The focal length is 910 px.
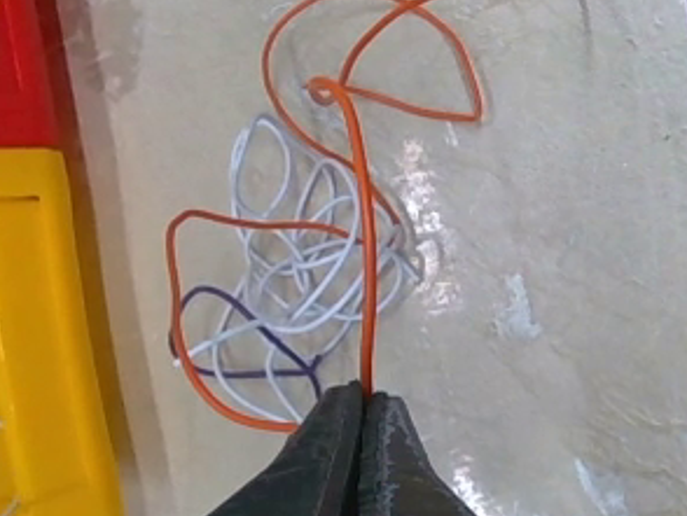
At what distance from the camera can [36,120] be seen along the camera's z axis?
0.945ft

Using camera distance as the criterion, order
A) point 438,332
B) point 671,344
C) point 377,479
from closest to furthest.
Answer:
point 377,479, point 671,344, point 438,332

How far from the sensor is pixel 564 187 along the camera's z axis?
0.269m

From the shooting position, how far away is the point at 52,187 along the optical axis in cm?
28.7

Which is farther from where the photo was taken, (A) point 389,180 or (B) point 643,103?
(A) point 389,180

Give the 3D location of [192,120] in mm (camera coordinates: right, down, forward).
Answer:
(-49, -46, 307)

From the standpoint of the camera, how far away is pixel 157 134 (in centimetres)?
31.1

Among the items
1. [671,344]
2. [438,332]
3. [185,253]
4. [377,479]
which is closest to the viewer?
[377,479]

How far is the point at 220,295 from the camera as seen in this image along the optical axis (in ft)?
0.992

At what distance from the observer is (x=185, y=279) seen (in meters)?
0.307

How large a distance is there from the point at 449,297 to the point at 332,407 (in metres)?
0.150

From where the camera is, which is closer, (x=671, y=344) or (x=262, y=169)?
(x=671, y=344)

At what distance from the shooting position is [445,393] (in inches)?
10.98

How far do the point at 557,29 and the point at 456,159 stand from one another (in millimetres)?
50

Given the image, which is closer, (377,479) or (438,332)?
(377,479)

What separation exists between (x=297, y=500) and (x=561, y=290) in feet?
0.613

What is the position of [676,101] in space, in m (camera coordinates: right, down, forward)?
(0.097, -0.046, 0.259)

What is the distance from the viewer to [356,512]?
0.096 metres

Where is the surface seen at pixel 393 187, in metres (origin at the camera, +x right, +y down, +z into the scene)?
(0.016, -0.022, 0.285)

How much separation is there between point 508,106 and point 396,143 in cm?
3.7

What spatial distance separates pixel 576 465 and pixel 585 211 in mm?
76

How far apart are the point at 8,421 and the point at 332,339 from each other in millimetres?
99

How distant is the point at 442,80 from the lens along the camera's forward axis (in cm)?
28.1
